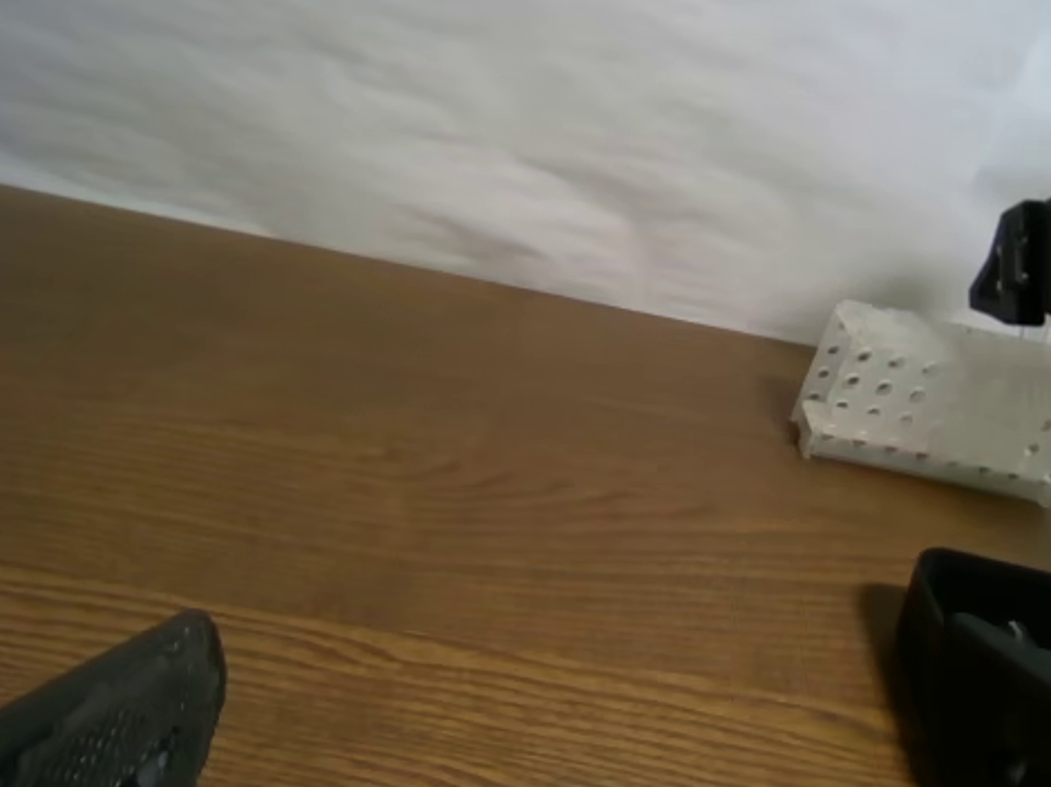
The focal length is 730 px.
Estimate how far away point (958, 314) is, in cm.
62.9
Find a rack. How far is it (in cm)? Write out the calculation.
Pixel: (949, 401)
Edges: (942, 478), (973, 327)
Size in the image = sqrt((973 - 942)^2 + (478 - 327)^2) = 154 px
Real size ≈ 10.2 cm
Distance = focal length * real size / size in the image = 730 * 10.2 / 154 = 48.4 cm
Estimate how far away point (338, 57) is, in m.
0.549
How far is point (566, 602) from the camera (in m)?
0.337
